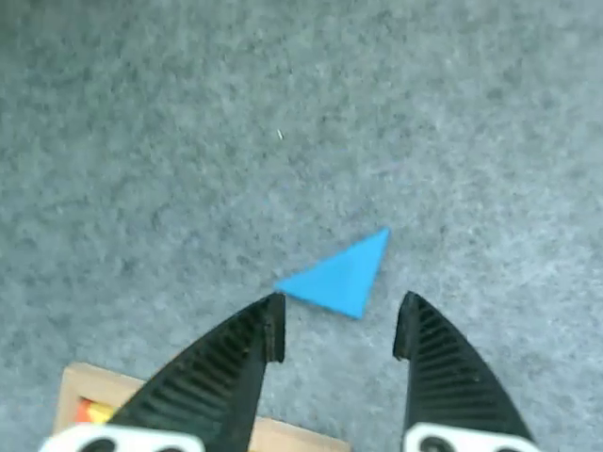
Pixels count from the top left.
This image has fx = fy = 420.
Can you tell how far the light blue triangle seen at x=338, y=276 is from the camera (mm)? 161
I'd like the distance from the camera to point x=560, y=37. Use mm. 150
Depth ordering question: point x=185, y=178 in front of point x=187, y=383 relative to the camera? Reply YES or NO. NO
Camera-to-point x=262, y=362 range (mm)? 104
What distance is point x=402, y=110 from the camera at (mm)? 159
